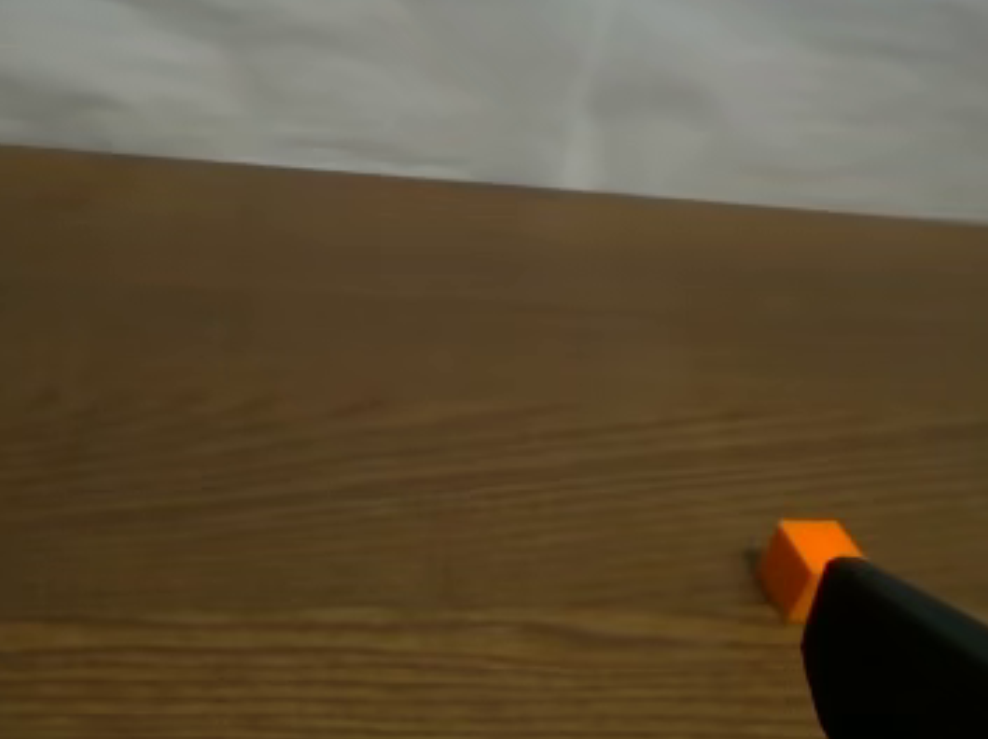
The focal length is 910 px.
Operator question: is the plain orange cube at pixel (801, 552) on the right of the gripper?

Yes.

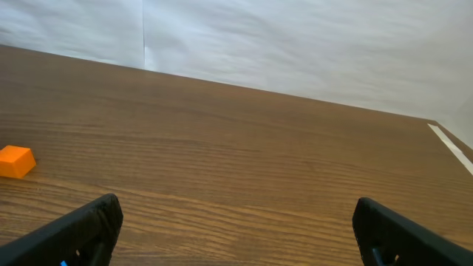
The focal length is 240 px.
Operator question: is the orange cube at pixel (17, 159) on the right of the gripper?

No.

